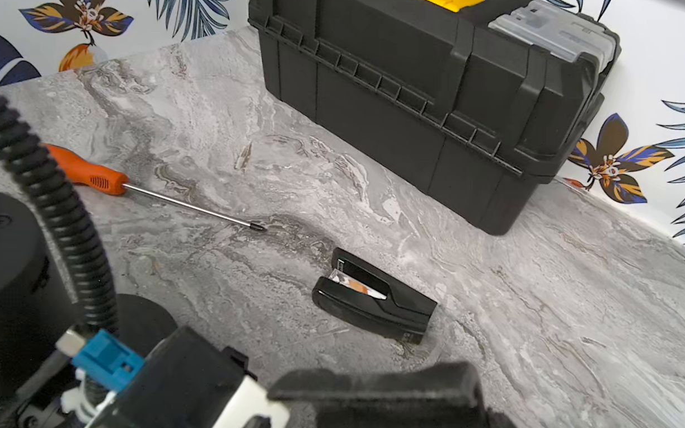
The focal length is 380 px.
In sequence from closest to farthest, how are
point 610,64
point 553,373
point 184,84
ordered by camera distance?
point 553,373
point 610,64
point 184,84

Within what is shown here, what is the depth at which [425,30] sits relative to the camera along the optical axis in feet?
1.18

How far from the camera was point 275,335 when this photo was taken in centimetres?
32.2

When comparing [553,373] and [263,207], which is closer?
[553,373]

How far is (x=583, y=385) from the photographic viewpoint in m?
0.31

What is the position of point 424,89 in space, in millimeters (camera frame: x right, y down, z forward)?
(86, -119, 383)

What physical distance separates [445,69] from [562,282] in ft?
0.80

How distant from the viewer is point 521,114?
1.047 ft

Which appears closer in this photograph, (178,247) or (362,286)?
(362,286)

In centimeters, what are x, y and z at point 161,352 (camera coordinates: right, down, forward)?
(-5.5, 4.0, 12.1)

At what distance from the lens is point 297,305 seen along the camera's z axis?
1.128 feet

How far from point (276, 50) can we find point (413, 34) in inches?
8.39

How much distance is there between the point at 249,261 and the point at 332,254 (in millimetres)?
80

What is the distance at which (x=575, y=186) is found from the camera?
20.92 inches

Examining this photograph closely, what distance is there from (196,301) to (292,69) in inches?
12.00

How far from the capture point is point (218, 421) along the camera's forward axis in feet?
0.39

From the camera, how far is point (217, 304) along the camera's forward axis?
33.9 cm

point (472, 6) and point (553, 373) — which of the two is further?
point (472, 6)

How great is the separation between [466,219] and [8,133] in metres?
0.40

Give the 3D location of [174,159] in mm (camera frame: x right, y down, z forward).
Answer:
(-192, -58, 463)

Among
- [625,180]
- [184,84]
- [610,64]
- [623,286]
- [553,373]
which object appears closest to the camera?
[553,373]

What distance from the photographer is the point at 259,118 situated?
536 millimetres

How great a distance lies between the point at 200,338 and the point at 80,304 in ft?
0.12
